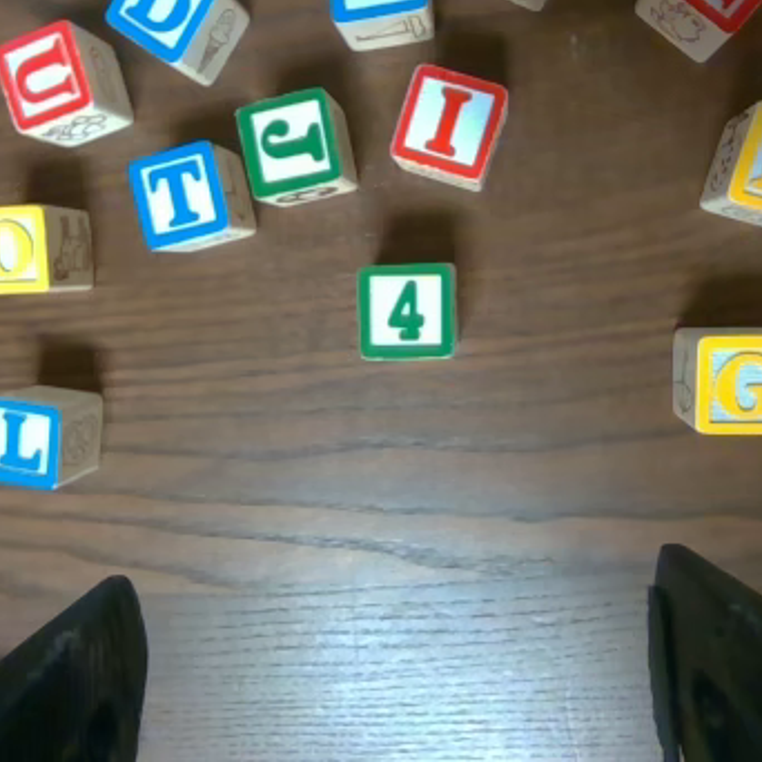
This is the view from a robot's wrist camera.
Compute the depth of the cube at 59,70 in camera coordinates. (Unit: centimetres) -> It's about 24.0 cm away.
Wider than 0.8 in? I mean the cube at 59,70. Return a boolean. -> true
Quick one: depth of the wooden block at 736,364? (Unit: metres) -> I'd estimate 0.216 m.
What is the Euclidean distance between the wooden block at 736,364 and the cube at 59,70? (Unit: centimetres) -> Just about 23.6 cm.
